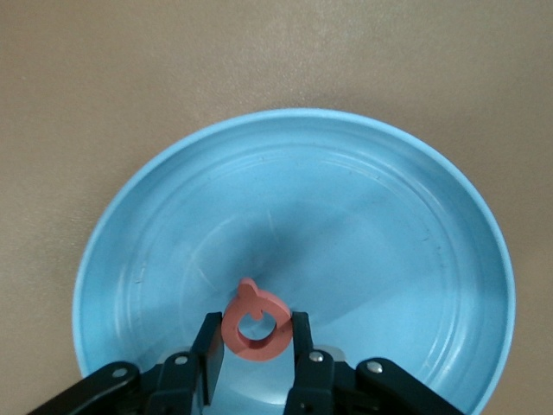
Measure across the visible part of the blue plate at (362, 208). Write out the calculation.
Real size ≈ 17.9 cm
Opposite edges: (93, 231), (513, 274)
Size in the image = √((513 - 93)² + (274 - 231)²) = 422 px
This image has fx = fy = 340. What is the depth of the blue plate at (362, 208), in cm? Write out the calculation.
Distance = focal length · real size / size in the image = 340 · 17.9 / 422 = 14.4 cm
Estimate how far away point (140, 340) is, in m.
0.167
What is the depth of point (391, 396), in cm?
9.4
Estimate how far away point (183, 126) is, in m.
0.155
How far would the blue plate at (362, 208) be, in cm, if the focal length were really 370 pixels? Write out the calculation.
Distance = focal length · real size / size in the image = 370 · 17.9 / 422 = 15.7 cm
